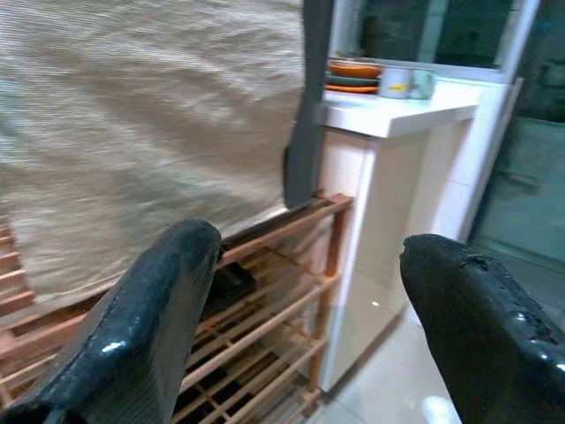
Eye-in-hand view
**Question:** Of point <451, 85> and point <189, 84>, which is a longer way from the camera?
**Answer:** point <451, 85>

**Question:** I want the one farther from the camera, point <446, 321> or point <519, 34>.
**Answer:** point <519, 34>

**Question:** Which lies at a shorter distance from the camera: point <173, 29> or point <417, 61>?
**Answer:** point <173, 29>

